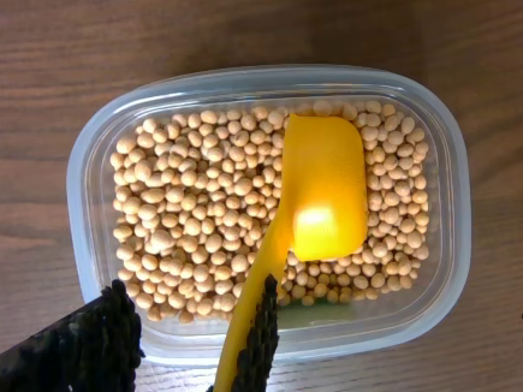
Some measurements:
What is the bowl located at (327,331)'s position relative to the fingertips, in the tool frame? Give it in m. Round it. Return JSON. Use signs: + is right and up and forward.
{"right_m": 0.00, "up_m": -0.06, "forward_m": 0.05}
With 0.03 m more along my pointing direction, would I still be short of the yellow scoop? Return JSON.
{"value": true}
